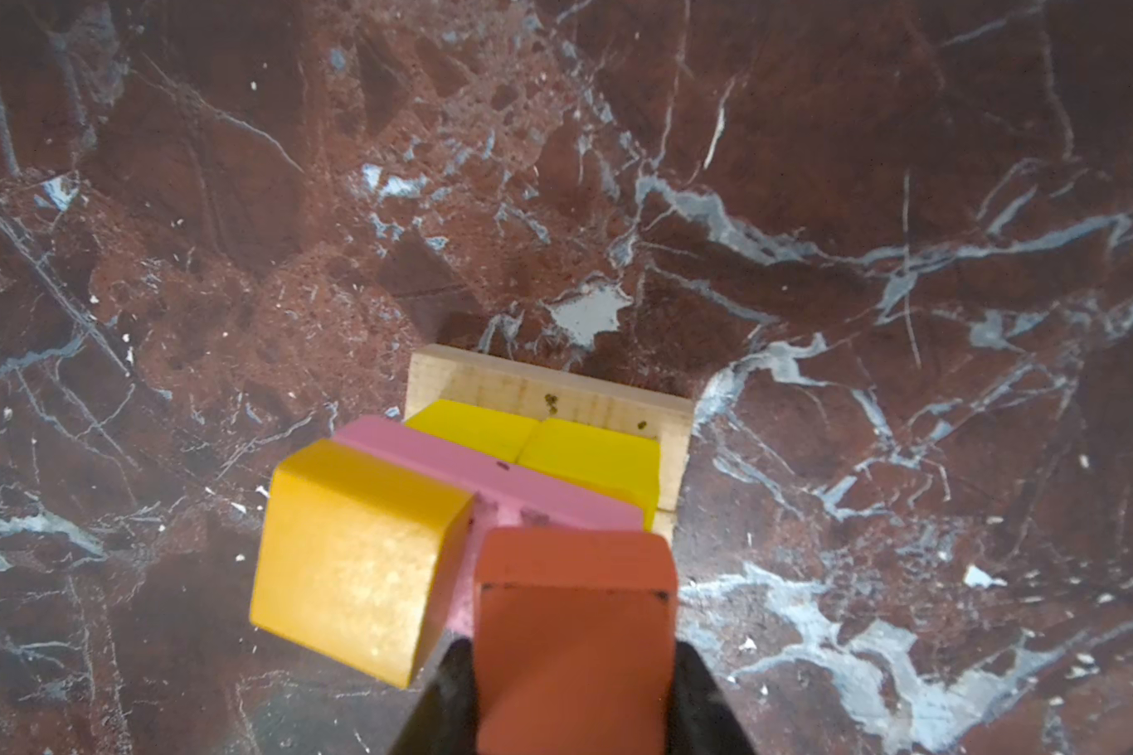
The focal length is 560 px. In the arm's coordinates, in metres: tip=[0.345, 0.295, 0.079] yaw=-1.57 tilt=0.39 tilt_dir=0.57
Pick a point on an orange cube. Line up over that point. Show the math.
Orange cube: at (357, 568)
Going straight down, the gripper lands at: (558, 667)
Offset right in the image ≈ -0.031 m
Offset up in the image ≈ 0.017 m
Image right, in the arm's axes = (cos(yaw), sin(yaw)) = (cos(-1.57), sin(-1.57)) = (0.001, -1.000)
Image up, in the arm's axes = (-sin(yaw), cos(yaw)) = (1.000, 0.001)
Move = offset right × image right + offset up × image up = -0.031 × (0.001, -1.000) + 0.017 × (1.000, 0.001) = (0.017, 0.031) m
Target = tip + move = (0.345, 0.295) + (0.017, 0.031) = (0.362, 0.326) m
Distance to move = √(0.017² + 0.031²) = 0.035 m
Already lined up (within 0.02 m)? 0.035 ≥ 0.02, so no
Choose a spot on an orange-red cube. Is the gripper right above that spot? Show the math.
Orange-red cube: at (573, 577)
Going straight down, the gripper lands at: (558, 667)
Offset right in the image ≈ 0.005 m
Offset up in the image ≈ 0.021 m
Image right, in the arm's axes = (cos(yaw), sin(yaw)) = (cos(-1.57), sin(-1.57)) = (0.001, -1.000)
Image up, in the arm's axes = (-sin(yaw), cos(yaw)) = (1.000, 0.001)
Move = offset right × image right + offset up × image up = 0.005 × (0.001, -1.000) + 0.021 × (1.000, 0.001) = (0.021, -0.005) m
Target = tip + move = (0.345, 0.295) + (0.021, -0.005) = (0.366, 0.290) m
Distance to move = √(0.021² + (-0.005)²) = 0.022 m
Lined up (within 0.02 m)? 0.022 ≥ 0.02, so no
